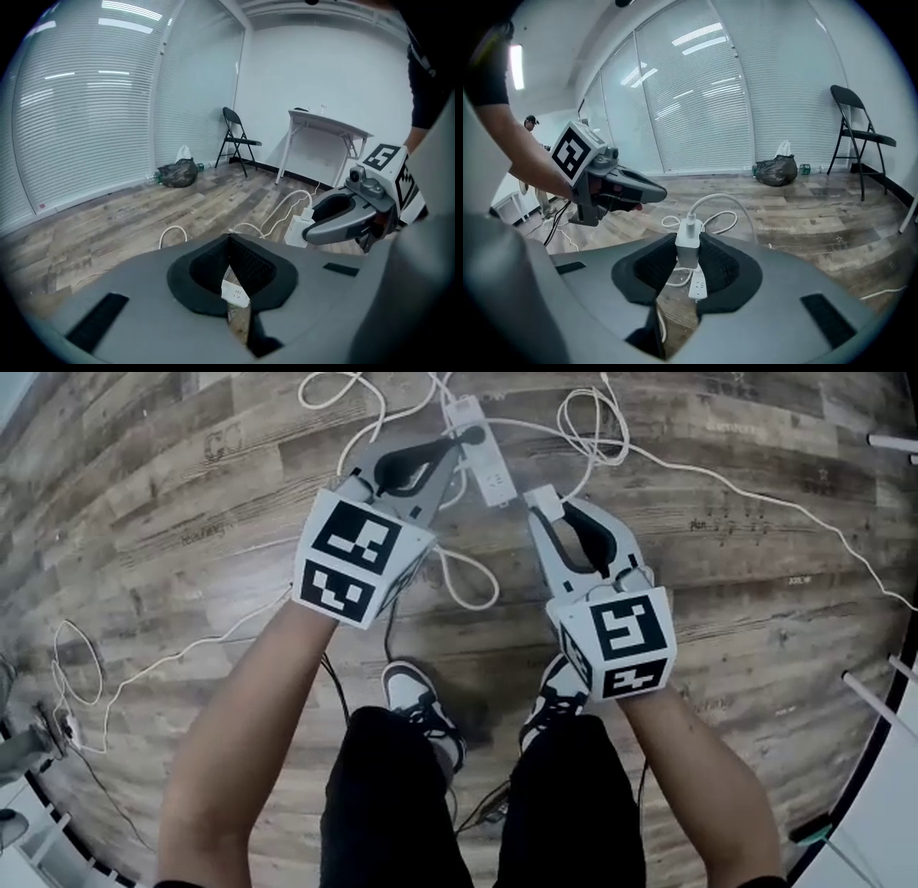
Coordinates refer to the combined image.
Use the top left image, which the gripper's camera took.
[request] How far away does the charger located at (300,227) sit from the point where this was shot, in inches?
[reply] roughly 4.9in
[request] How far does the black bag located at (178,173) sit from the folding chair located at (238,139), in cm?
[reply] roughly 77.6cm
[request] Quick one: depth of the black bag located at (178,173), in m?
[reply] roughly 0.806m
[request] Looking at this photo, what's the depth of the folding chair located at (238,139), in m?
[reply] roughly 1.199m
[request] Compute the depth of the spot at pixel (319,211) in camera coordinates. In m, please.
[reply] roughly 0.151m
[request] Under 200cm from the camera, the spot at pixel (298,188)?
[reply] yes
